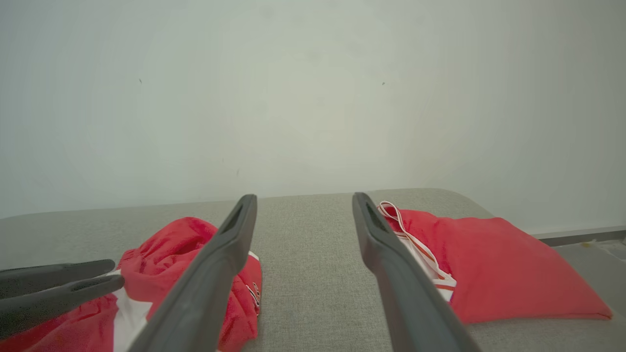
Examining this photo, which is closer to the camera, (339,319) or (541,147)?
(339,319)

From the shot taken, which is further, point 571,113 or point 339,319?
point 571,113

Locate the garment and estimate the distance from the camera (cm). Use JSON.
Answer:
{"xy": [185, 244], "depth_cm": 26.8}

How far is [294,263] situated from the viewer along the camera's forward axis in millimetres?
300

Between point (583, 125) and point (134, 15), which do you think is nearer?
point (134, 15)

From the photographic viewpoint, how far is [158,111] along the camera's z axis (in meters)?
0.578

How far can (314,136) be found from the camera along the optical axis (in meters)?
0.613

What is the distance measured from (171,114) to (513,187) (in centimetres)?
94.4

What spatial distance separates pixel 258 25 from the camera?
0.516 meters

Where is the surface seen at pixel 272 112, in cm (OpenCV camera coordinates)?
(-10.2, -20.1, 58.7)

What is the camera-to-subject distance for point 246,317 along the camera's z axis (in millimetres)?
205

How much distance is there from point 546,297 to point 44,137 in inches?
40.41

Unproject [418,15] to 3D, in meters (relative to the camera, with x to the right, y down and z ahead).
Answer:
(0.227, -0.389, 0.515)

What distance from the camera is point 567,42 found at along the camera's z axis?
1.748 feet

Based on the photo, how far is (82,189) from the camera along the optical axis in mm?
649

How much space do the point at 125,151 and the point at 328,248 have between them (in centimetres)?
61.4

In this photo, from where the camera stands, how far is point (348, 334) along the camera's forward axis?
219mm

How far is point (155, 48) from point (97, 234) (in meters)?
0.419
